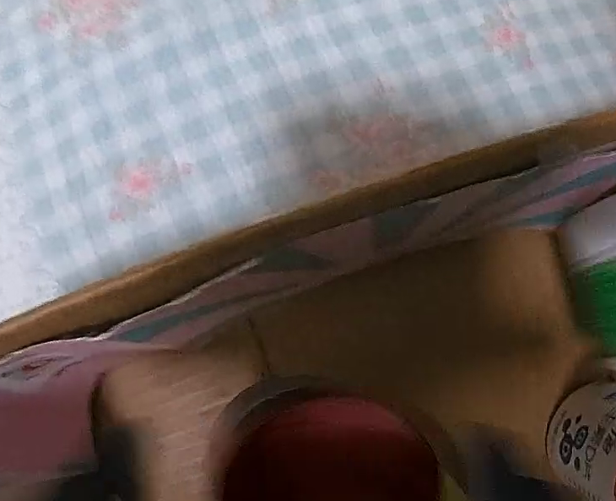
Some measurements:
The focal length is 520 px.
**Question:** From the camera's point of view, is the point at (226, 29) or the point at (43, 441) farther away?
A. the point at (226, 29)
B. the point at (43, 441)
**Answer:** A

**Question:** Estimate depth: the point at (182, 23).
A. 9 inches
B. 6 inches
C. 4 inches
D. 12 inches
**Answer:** A

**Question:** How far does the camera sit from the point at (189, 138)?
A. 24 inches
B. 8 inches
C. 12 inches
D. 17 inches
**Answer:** B

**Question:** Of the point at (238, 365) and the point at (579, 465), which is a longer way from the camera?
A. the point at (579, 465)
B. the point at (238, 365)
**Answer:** B

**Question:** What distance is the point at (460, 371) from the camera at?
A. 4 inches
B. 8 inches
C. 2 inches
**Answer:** B

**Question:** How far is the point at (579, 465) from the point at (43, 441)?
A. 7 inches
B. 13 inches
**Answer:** A

